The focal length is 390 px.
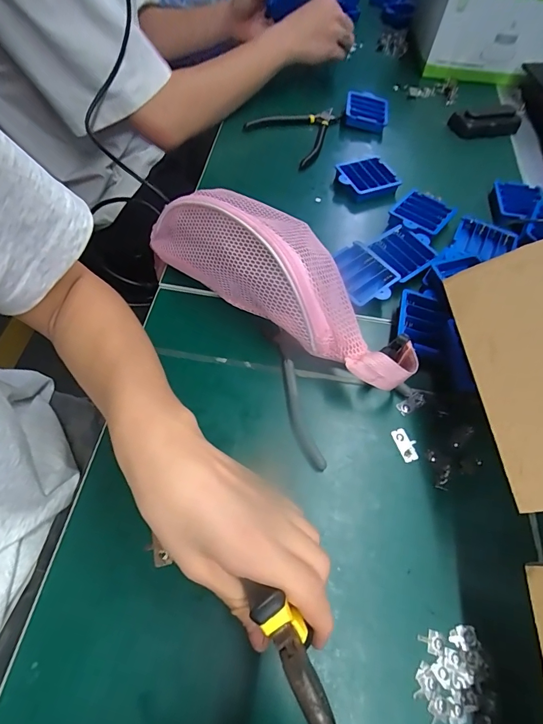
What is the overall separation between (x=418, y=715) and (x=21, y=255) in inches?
16.45

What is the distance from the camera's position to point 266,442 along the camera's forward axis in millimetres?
344

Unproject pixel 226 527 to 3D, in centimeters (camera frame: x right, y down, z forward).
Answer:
(-2.4, 9.1, 21.4)

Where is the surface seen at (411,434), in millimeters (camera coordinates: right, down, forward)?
(127, 65, 355)

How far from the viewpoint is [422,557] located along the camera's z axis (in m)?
0.306

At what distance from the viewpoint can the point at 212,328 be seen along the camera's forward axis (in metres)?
0.397

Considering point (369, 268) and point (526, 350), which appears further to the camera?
point (369, 268)

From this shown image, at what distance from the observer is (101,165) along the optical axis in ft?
2.008

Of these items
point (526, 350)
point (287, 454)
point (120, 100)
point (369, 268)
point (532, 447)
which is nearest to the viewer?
point (532, 447)

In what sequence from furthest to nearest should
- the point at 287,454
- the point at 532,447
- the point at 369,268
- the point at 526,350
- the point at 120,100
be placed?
1. the point at 120,100
2. the point at 369,268
3. the point at 287,454
4. the point at 526,350
5. the point at 532,447

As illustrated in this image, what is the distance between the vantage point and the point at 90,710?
0.247m

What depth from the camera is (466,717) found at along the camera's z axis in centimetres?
25.7

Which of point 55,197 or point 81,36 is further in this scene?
point 81,36

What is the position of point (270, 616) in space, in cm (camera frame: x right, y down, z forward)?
(0.0, 13.2, 20.3)

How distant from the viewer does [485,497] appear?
325mm

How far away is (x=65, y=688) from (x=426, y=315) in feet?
1.350

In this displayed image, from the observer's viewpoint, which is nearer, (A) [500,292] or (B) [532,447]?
(B) [532,447]

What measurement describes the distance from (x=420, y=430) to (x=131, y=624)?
27.5 centimetres

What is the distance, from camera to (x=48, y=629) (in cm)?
26.2

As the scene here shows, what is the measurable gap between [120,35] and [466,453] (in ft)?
1.899

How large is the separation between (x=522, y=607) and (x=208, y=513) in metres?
0.248

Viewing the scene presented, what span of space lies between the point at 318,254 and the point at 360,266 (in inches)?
3.78

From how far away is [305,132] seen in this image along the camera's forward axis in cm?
59.5
